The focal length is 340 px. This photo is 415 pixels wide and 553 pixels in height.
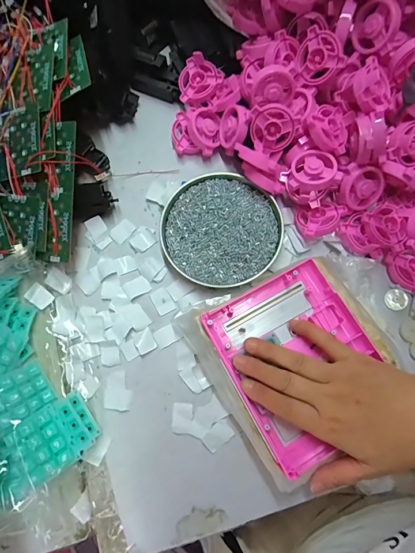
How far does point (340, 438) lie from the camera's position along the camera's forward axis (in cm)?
27.9

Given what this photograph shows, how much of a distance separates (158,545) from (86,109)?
1.595 feet

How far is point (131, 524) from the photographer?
0.328 m

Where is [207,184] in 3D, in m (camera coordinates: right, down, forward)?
(0.000, -0.110, 0.403)

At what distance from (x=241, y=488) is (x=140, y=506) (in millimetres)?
100

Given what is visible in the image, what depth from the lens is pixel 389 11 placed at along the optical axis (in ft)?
1.118

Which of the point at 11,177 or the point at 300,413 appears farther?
the point at 11,177

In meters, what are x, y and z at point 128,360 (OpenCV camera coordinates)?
(-0.086, 0.091, 0.367)

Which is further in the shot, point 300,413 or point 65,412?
point 65,412

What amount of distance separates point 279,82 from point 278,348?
279 millimetres

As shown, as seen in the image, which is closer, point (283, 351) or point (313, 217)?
point (283, 351)

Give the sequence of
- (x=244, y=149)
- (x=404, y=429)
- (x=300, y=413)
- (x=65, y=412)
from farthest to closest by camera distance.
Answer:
(x=244, y=149)
(x=65, y=412)
(x=300, y=413)
(x=404, y=429)

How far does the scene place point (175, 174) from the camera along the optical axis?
1.402 ft

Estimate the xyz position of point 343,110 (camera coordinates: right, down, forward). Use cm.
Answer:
(15.2, -18.6, 37.8)

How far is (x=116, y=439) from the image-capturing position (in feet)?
1.143

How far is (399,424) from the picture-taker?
26.3 cm

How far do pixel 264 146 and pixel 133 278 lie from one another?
0.214m

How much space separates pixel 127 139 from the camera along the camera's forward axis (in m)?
0.447

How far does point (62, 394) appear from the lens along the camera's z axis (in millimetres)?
354

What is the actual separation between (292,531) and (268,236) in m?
0.345

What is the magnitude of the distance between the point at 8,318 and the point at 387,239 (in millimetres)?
419

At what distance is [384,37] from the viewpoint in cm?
35.4

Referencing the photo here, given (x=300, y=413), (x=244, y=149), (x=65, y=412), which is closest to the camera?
(x=300, y=413)
